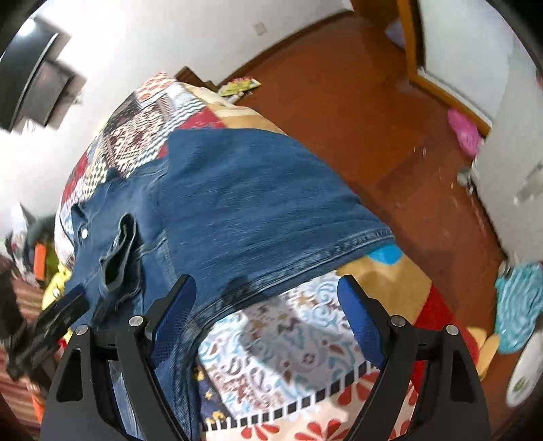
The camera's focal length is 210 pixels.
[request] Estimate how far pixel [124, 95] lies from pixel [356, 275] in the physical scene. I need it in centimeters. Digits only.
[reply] 150.4
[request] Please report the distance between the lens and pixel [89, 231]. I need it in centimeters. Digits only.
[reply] 29.8
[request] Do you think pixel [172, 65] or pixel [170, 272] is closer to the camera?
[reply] pixel [170, 272]
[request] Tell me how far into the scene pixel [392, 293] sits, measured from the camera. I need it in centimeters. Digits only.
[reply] 12.9
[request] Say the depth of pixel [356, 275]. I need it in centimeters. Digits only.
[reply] 13.4
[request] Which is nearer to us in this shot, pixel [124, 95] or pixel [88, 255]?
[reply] pixel [88, 255]
